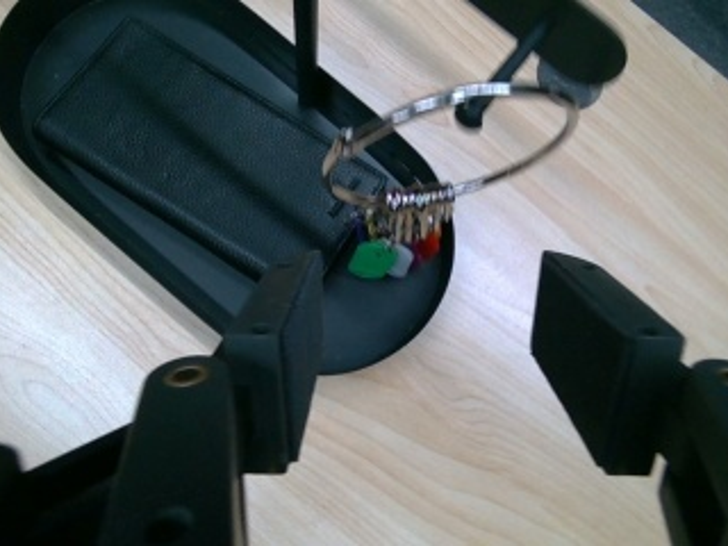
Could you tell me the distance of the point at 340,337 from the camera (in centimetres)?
30.2

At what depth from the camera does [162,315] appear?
0.975ft

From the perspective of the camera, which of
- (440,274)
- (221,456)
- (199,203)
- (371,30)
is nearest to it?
(221,456)

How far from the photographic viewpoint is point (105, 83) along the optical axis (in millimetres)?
295

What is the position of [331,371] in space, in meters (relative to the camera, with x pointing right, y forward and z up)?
(-0.019, 0.294, -0.059)

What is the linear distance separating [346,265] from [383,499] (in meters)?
0.142

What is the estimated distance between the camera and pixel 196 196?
0.291 meters

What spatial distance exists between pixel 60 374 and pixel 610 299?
0.990ft

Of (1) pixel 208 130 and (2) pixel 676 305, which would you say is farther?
(2) pixel 676 305

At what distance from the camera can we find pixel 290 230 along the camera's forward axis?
0.956 feet

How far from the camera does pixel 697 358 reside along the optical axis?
0.322m

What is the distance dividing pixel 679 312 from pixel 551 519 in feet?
0.532

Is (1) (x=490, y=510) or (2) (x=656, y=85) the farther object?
(2) (x=656, y=85)

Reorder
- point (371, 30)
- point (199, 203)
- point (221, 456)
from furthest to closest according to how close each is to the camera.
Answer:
point (371, 30), point (199, 203), point (221, 456)

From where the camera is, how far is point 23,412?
0.283 meters

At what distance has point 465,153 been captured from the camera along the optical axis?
12.98 inches

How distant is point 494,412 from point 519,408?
1.7 cm

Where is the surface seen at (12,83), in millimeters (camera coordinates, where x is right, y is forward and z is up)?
(-205, 298, 111)

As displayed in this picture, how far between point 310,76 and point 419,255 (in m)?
0.124

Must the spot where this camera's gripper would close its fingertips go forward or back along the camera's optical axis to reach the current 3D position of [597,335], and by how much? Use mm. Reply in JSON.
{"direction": "back", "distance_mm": 33}

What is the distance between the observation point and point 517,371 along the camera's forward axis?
1.016ft

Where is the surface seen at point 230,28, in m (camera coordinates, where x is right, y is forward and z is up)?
(-0.086, 0.324, 0.159)

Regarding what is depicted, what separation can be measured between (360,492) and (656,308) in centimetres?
22.9

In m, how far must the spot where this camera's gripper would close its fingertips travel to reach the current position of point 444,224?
0.203

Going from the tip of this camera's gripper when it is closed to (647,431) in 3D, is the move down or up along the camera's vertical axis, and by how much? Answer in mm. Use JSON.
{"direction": "down", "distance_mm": 18}

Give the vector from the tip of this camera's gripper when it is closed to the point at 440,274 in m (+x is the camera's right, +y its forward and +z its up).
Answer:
(0.034, 0.199, 0.006)

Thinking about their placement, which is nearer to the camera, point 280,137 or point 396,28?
point 280,137
